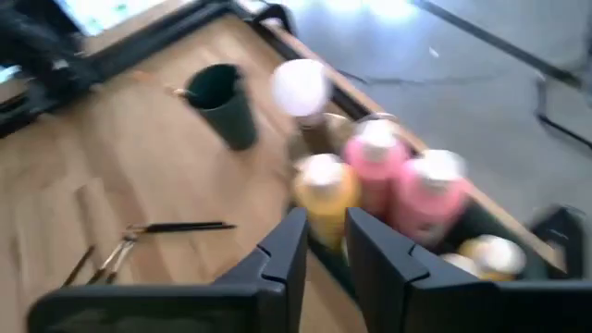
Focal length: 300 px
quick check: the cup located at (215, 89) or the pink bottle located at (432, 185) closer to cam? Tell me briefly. Should be the pink bottle.
